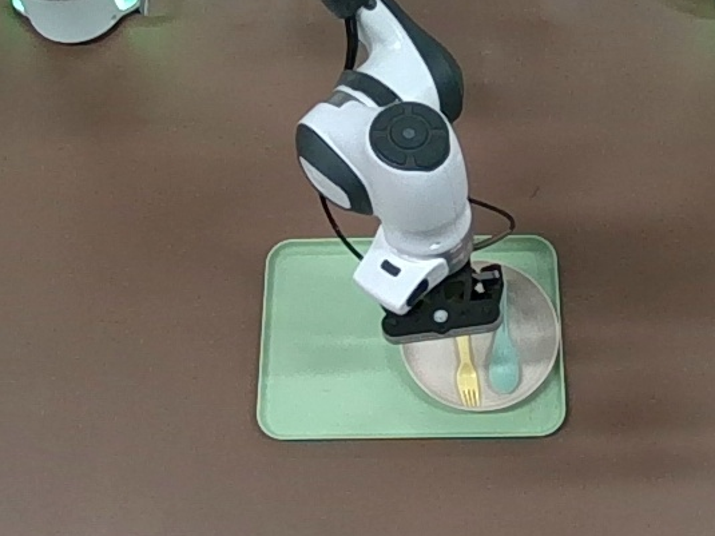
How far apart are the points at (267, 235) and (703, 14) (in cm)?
72.0
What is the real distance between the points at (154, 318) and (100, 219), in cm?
16.9
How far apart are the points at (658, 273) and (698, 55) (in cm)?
35.5
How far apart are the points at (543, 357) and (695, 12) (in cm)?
60.1
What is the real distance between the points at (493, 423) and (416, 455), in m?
0.103
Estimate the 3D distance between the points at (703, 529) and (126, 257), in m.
0.817
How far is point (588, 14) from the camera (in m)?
1.308
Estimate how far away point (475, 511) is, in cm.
105.4
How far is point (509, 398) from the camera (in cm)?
108.4
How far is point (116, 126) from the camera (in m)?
1.259
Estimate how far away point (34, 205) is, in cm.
121.5
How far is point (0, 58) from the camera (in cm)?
129.7
